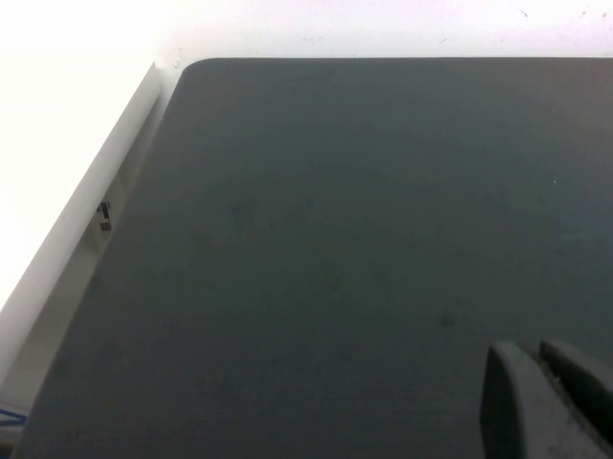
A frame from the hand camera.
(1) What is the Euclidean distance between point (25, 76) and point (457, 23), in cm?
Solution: 42.4
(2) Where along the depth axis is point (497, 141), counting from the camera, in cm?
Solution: 47.4
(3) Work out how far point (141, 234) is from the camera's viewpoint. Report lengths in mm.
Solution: 393
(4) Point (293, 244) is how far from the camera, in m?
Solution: 0.383
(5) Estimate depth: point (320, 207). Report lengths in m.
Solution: 0.412
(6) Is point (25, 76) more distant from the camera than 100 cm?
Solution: nope
